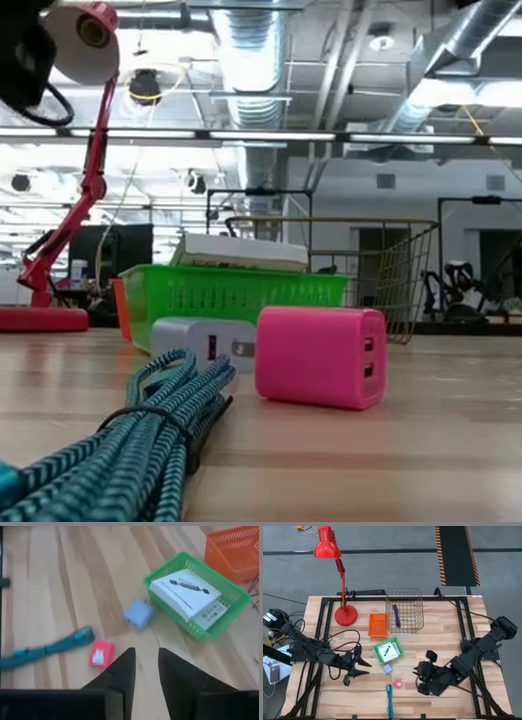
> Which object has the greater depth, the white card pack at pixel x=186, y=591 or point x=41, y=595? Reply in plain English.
Of the pair the white card pack at pixel x=186, y=591 and point x=41, y=595, the one farther out is point x=41, y=595.
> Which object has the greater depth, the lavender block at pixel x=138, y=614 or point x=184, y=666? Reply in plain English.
Of the pair the lavender block at pixel x=138, y=614 and point x=184, y=666, the one farther out is the lavender block at pixel x=138, y=614.
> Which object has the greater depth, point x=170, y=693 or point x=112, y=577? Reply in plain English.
Of the pair point x=170, y=693 and point x=112, y=577, the one farther out is point x=112, y=577.
